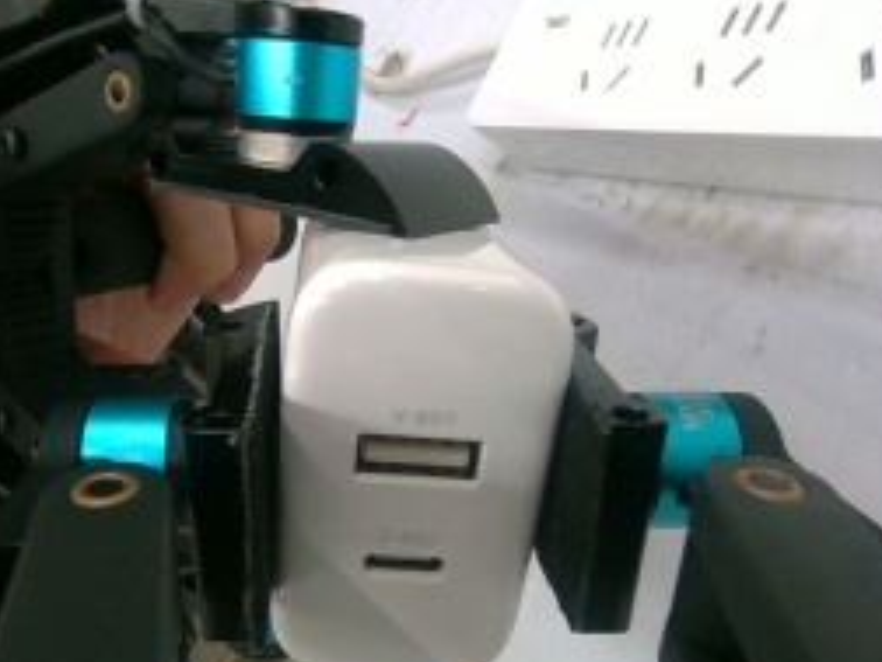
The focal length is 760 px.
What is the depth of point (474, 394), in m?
0.074
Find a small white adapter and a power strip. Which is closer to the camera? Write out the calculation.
Small white adapter: pixel (428, 334), depth ≈ 7.2 cm
Power strip: pixel (880, 96), depth ≈ 15.2 cm
Comparison: 7.2 < 15.2
Closer to the camera: small white adapter
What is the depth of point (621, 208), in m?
0.238
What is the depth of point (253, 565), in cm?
8.1
